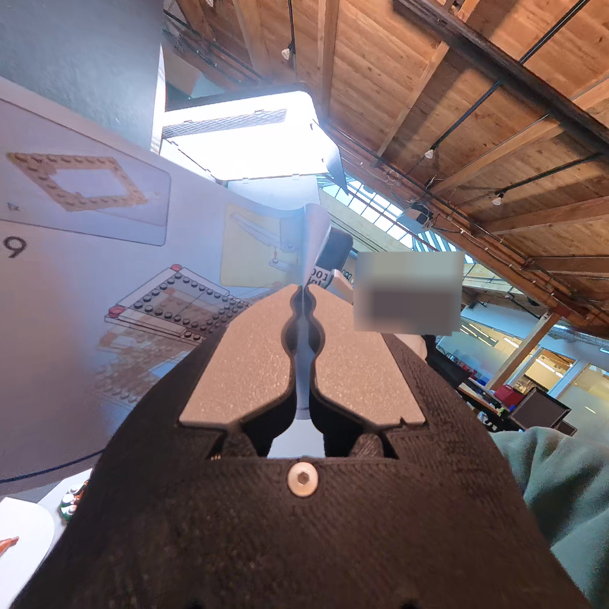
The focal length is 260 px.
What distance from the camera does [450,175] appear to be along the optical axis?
4.252 meters

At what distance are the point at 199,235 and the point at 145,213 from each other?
0.021 m

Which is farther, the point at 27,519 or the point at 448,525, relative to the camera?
the point at 27,519

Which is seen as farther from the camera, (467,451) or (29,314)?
(29,314)

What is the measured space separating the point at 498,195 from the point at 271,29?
13.197 ft

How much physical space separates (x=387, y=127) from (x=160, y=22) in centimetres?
499.5

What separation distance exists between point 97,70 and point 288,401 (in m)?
0.166

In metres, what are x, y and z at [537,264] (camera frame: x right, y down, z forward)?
(4.474, -0.776, 4.900)

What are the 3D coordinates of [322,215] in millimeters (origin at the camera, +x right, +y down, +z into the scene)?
(10, -50, 142)

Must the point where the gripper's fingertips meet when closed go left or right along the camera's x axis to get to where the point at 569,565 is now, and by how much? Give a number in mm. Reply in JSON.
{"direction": "right", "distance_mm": 296}

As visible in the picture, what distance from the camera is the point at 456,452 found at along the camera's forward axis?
58 millimetres

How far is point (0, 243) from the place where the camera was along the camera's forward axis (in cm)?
7.2

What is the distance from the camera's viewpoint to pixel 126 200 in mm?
91

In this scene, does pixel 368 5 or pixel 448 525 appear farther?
pixel 368 5

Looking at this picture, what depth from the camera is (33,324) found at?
0.269ft

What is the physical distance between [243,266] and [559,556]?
0.480m

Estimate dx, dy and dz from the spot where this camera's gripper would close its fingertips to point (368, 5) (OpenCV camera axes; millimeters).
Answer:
(639, -2981, 2409)

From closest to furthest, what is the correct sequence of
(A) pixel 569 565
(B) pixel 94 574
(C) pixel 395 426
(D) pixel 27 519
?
(B) pixel 94 574, (C) pixel 395 426, (D) pixel 27 519, (A) pixel 569 565

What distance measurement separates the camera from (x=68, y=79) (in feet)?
0.331

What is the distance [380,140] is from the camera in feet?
14.989

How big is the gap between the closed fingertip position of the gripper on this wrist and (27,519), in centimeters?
28.4

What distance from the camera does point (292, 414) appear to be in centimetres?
7.7

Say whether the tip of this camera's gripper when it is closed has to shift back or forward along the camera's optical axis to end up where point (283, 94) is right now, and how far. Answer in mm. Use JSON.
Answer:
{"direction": "forward", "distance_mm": 217}

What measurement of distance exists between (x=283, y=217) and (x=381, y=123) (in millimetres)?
5069

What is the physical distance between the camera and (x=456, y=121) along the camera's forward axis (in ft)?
10.510

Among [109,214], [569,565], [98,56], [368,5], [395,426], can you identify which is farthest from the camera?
[368,5]

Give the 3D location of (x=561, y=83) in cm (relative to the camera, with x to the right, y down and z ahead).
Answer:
(220.0, -189.3, 218.7)
